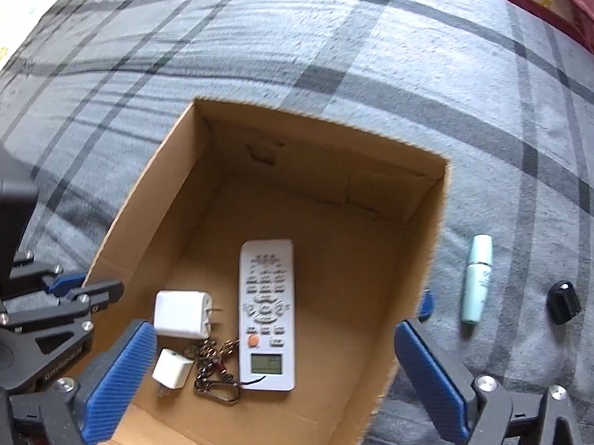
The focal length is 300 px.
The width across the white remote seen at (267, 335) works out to 1.8 in.
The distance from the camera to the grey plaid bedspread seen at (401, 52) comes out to 14.1 in.
